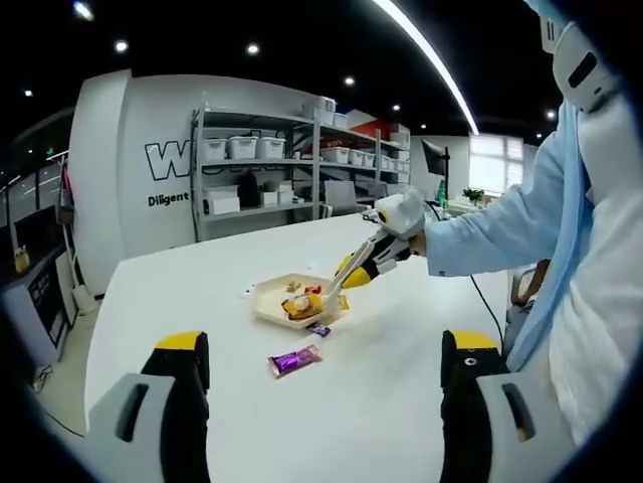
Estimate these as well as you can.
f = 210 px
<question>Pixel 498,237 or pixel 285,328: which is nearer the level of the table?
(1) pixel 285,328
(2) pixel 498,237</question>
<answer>1</answer>
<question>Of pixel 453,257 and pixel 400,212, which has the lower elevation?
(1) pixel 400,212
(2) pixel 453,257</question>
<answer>2</answer>
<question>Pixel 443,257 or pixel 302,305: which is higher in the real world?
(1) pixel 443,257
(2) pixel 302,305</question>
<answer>1</answer>
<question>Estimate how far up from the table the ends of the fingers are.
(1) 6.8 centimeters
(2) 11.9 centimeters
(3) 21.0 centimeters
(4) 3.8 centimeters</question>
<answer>3</answer>
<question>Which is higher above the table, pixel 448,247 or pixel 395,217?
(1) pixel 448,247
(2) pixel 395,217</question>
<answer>2</answer>
